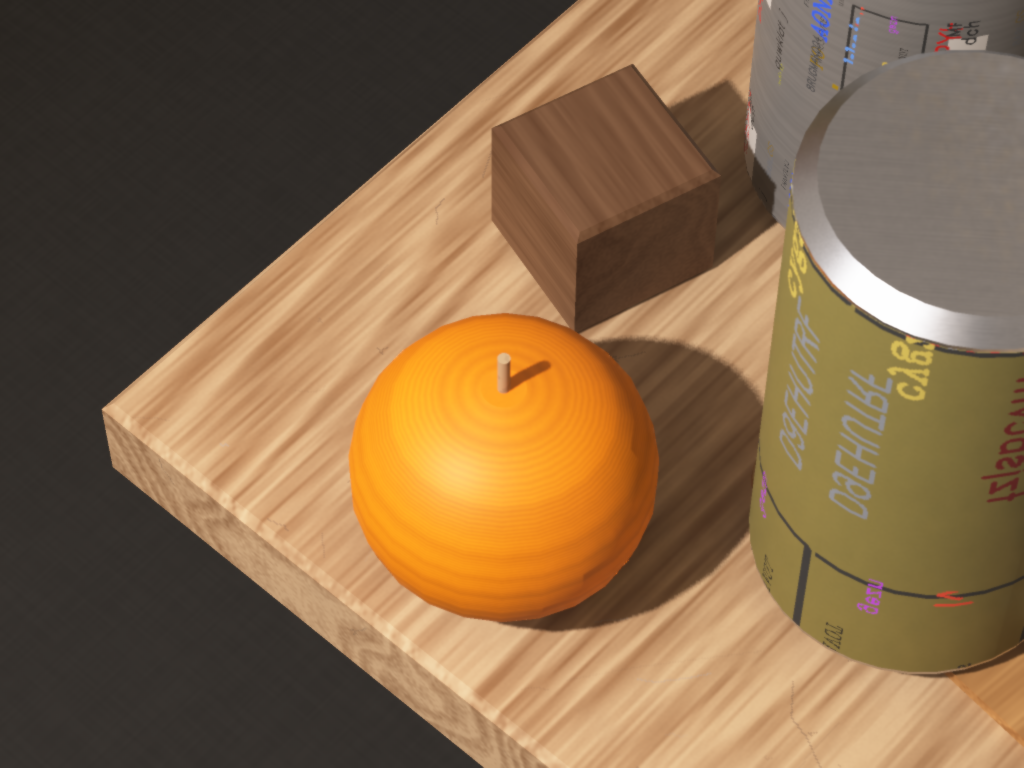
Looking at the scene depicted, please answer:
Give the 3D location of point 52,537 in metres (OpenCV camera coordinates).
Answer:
(-0.230, 0.077, 1.565)

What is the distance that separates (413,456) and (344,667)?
36.79 inches

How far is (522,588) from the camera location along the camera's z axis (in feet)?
1.983

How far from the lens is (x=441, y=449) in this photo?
1.961 feet

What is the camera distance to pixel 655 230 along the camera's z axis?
662 millimetres

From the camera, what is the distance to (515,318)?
0.619 metres

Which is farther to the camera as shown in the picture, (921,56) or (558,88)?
(558,88)

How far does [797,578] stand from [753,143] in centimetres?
11.5

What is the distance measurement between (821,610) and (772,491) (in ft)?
0.090

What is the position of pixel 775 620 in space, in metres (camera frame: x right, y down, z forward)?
(0.054, 0.048, 0.638)

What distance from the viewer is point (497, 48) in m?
1.743

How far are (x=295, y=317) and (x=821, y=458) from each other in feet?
0.488

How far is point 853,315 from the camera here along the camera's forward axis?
0.537 m

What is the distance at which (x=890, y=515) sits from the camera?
57.8cm

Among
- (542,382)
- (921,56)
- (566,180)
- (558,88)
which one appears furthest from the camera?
(558,88)

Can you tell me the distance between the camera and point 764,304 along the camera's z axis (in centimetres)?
68.2

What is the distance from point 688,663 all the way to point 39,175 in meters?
1.112

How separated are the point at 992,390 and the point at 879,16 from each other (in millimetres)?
107

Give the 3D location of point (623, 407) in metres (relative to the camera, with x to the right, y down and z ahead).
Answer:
(0.022, 0.005, 0.610)

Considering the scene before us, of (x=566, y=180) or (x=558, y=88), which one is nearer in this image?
(x=566, y=180)

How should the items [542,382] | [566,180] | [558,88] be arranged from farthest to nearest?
[558,88], [566,180], [542,382]

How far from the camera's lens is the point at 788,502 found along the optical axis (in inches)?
23.67

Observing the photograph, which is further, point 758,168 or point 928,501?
point 758,168
